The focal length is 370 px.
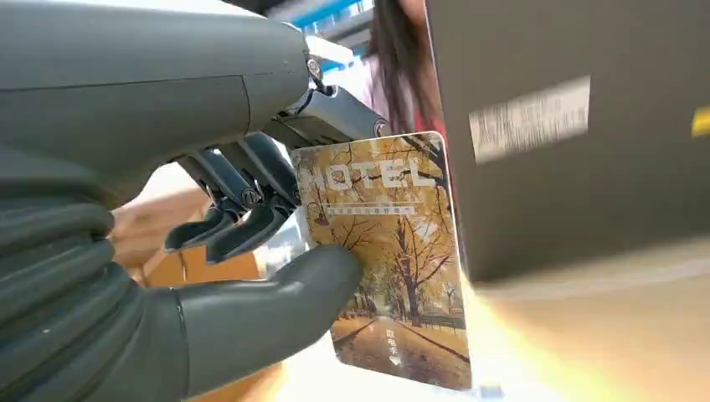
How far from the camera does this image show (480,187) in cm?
23.6

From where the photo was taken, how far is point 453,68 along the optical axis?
0.20 meters
